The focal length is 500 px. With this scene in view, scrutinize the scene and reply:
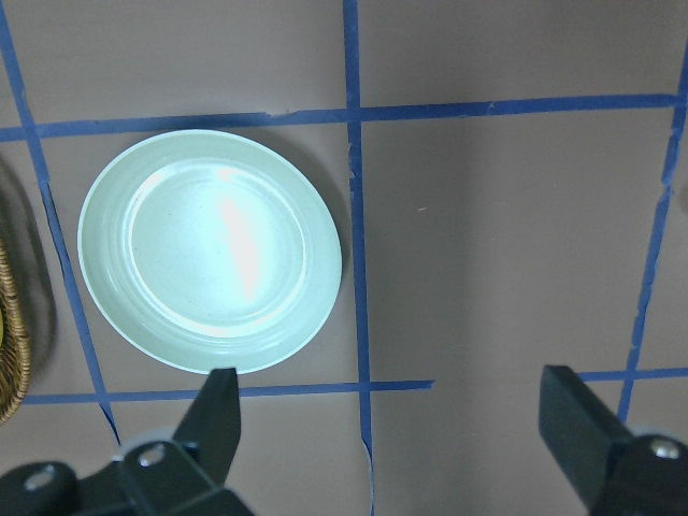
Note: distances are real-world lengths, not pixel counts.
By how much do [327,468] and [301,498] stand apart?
4.7 centimetres

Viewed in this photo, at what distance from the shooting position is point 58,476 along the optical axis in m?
0.093

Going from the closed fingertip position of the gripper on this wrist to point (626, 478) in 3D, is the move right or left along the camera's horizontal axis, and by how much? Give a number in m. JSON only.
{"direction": "right", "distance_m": 0.038}

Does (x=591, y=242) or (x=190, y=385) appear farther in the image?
(x=190, y=385)

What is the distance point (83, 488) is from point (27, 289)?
38.4cm

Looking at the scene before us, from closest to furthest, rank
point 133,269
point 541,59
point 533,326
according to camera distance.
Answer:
point 541,59, point 133,269, point 533,326

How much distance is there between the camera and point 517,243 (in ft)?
1.313

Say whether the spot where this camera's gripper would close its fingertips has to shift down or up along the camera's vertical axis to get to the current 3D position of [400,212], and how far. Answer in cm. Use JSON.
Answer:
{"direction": "up", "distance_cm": 7.3}

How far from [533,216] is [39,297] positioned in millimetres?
408

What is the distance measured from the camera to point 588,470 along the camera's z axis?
0.378ft

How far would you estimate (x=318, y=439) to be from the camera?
18.57 inches

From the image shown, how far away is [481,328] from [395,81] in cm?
21.5

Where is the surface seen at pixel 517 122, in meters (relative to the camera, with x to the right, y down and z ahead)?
(0.120, -0.098, 0.366)

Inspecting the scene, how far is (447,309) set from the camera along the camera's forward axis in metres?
0.422

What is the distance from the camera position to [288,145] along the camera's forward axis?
14.63 inches

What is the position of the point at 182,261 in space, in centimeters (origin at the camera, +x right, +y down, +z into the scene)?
(-13.5, 0.4, 39.9)

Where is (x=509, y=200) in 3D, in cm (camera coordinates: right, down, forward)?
(12.1, -4.3, 38.7)

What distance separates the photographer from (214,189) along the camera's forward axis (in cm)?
37.8

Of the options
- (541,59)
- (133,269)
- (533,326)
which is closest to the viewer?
(541,59)

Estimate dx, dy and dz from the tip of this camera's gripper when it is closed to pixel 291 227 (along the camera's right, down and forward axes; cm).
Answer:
(-5.8, -6.1, 22.8)

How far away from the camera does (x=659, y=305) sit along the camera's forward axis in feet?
1.388

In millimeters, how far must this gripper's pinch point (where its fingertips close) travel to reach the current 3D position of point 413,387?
305

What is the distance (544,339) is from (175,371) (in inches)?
12.72

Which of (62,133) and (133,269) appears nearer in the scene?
(62,133)

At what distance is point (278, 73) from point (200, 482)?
0.314 metres

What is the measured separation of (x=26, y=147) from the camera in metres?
0.371

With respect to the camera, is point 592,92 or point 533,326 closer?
point 592,92
